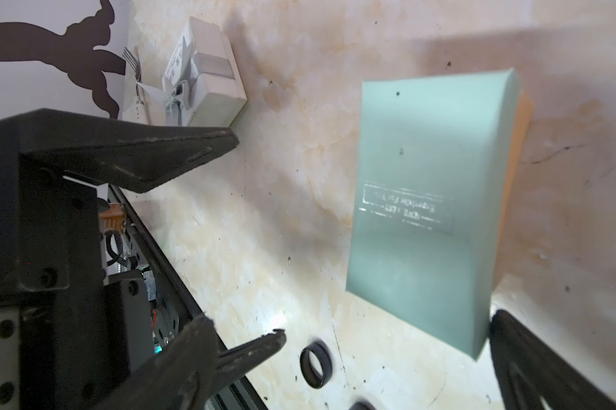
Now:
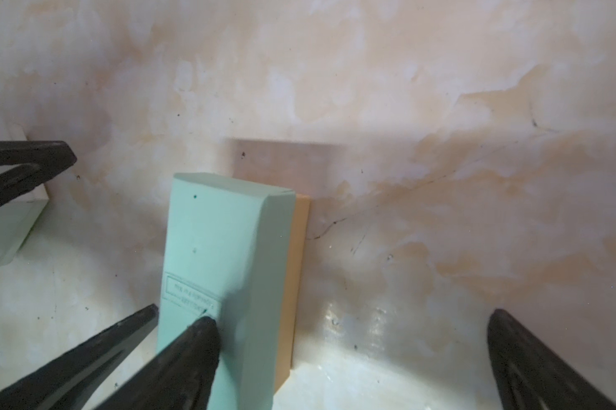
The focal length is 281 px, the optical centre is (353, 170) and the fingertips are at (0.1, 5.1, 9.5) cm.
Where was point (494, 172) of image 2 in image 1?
out of view
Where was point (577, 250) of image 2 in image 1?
out of view
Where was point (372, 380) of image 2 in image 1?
[584, 329]
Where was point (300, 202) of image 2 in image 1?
[526, 108]
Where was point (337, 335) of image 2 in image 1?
[543, 271]
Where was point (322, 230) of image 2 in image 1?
[545, 155]
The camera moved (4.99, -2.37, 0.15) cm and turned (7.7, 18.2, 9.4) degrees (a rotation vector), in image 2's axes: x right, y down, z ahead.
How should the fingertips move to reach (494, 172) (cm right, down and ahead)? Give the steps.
Match in image 1: out of view, so can't triangulate
Estimated depth ≈ 10.1 cm
Right of the camera = (x - centre x) × depth / focal length = (494 - 353) × 10.1 / 281 = 5.1 cm
Down from the camera = (y - centre y) × depth / focal length = (172 - 170) × 10.1 / 281 = 0.1 cm
From the fingertips = (right, down, depth) - fingertips = (5.1, 0.1, 10.1) - (0.1, 5.1, 9.5) = (5.0, -5.0, 0.6) cm
Between the fingers? no
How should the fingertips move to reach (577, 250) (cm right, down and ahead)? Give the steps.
Match in image 1: out of view, so can't triangulate
Estimated depth ≈ 9.1 cm
Right of the camera ≈ 7.3 cm
Down from the camera ≈ 2.4 cm
From the fingertips = (right, down, depth) - fingertips = (7.3, 2.4, 9.1) - (0.1, 5.1, 9.5) = (7.2, -2.7, -0.4) cm
Between the fingers? no
